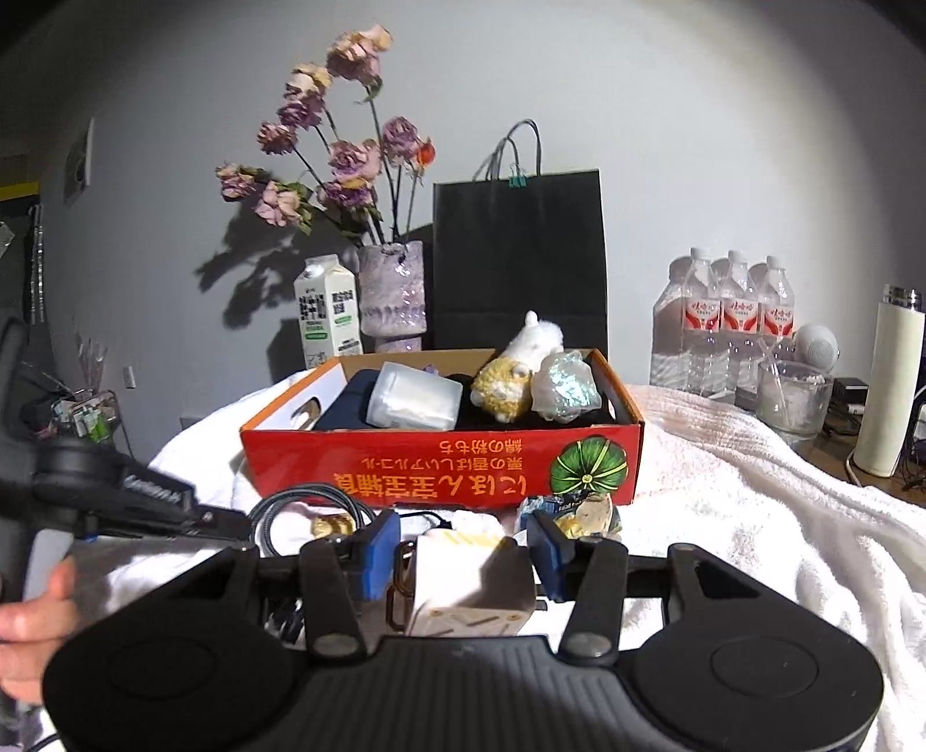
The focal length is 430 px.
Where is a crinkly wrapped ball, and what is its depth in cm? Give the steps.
Pixel: (565, 390)
Endpoints: (532, 397), (592, 376)
Size in the image = √((592 − 532)² + (397 − 376)²) = 64 px
Actual size ≈ 5.7 cm
Distance from the camera = focal length × actual size / size in the image = 430 × 5.7 / 64 = 38.3 cm
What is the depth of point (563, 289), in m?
0.55
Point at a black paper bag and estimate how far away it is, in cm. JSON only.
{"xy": [518, 260], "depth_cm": 56.2}
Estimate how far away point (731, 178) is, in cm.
48.5
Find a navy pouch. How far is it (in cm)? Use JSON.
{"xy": [348, 399], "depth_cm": 43.9}
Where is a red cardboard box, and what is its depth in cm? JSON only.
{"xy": [405, 469], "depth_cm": 31.8}
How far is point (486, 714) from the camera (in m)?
0.04
